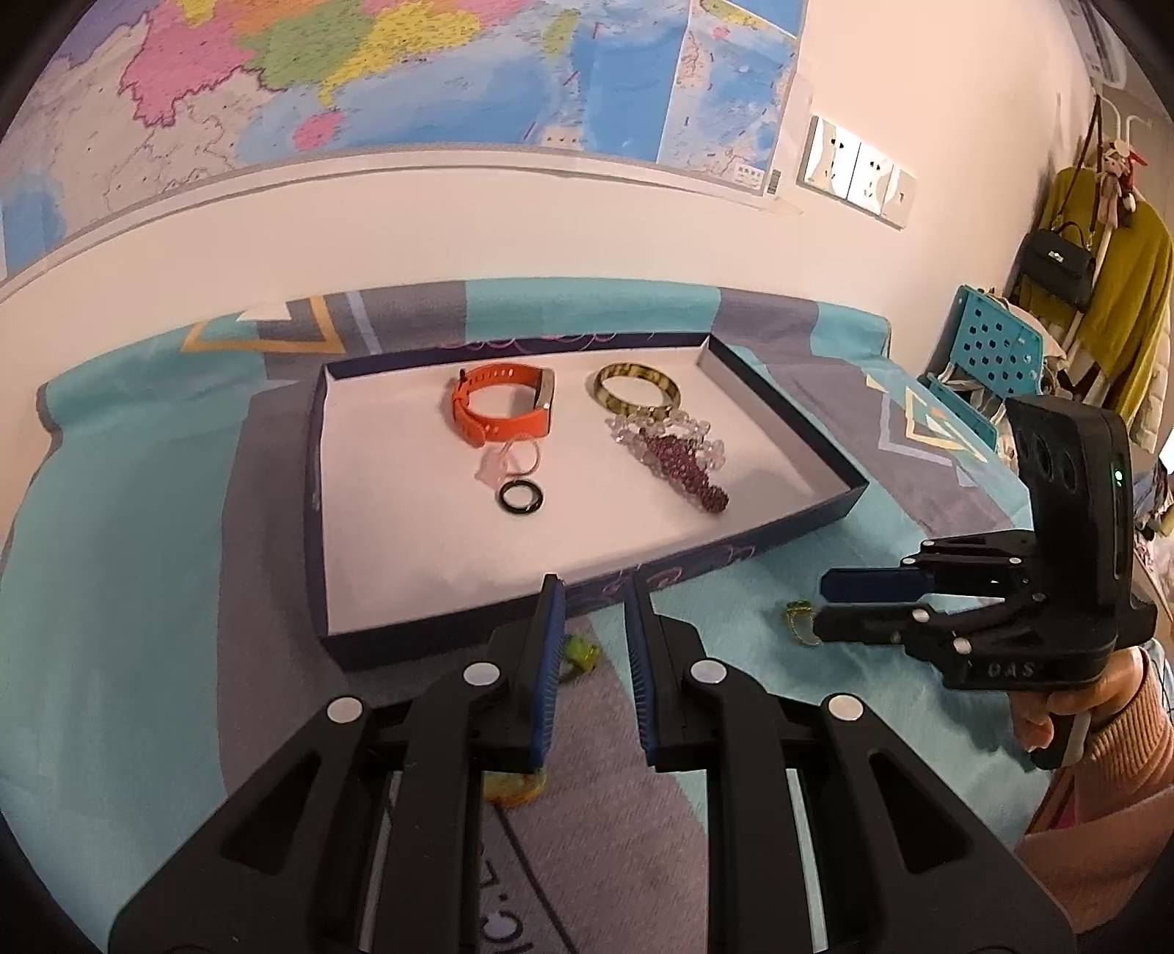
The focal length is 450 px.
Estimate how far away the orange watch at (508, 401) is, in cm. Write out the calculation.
Real span ≈ 5.9 cm
Opposite edges: (452, 410), (553, 394)
Span in the image = sqrt((553 - 452)^2 + (410 - 394)^2) = 102 px
Distance from the camera = focal length * real span / span in the image = 450 * 5.9 / 102 = 26.0 cm
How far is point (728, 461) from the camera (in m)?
0.280
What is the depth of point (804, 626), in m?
0.196
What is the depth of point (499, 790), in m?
0.120
